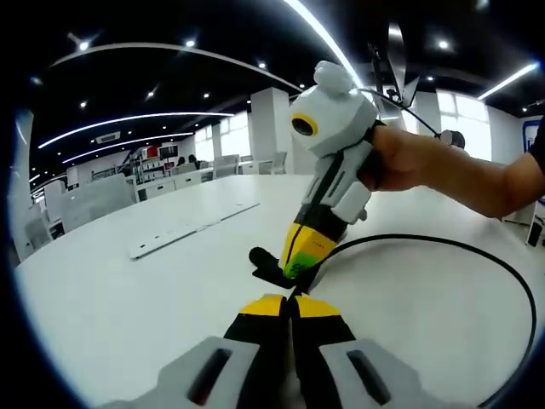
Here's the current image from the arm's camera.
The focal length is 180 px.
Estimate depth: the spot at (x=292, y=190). Around 51.9 centimeters.
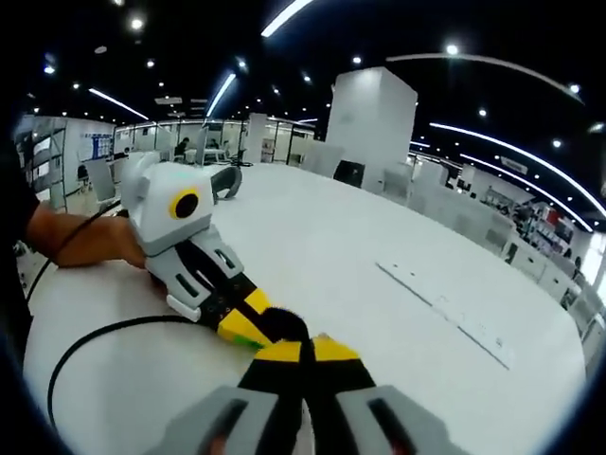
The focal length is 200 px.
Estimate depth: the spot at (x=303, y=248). Around 34.2 centimeters.
